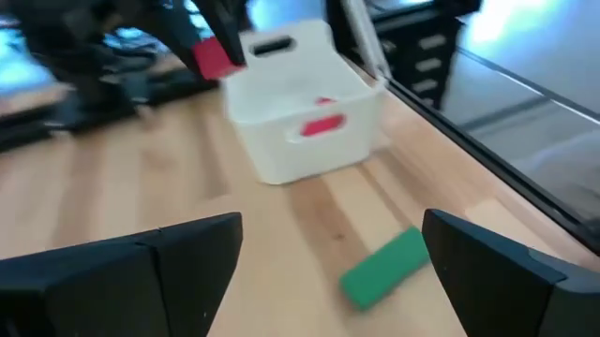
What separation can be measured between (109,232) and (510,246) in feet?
1.03

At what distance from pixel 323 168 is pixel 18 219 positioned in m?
0.32

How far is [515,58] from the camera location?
2142 mm

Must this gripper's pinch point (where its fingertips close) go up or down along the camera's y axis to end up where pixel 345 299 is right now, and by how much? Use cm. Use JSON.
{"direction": "down", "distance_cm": 7.1}

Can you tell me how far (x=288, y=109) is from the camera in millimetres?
391

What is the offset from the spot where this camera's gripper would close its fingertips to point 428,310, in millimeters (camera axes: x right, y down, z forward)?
(74, 73, 91)

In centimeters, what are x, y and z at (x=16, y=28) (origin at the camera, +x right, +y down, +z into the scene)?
(-31.3, -15.6, 32.9)

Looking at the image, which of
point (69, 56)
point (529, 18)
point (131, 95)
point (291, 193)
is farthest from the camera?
point (529, 18)

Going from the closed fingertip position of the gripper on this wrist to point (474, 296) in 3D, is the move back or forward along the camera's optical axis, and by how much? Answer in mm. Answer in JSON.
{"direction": "back", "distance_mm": 30}

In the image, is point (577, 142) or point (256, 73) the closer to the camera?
point (256, 73)

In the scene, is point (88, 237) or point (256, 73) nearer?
point (88, 237)

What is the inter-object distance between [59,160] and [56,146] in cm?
3.7

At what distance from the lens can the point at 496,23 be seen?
2.57m

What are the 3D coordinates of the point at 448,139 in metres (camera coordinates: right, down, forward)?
(0.152, -0.033, 0.316)

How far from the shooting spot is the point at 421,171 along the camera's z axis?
289 mm

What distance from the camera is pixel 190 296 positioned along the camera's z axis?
0.07 meters

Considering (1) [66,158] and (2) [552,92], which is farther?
(2) [552,92]

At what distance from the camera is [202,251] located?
0.08 metres

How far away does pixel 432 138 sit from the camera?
32.1cm

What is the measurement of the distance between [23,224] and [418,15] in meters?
0.62

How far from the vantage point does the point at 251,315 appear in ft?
0.69

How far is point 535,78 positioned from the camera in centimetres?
193.3

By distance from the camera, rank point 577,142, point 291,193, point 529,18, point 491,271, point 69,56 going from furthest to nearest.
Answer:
1. point 529,18
2. point 577,142
3. point 69,56
4. point 291,193
5. point 491,271

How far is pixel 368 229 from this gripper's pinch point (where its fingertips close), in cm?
15.1

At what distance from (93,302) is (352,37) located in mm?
487

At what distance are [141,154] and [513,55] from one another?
2.62 meters

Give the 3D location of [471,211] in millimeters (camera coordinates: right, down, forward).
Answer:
(140, 33, 252)
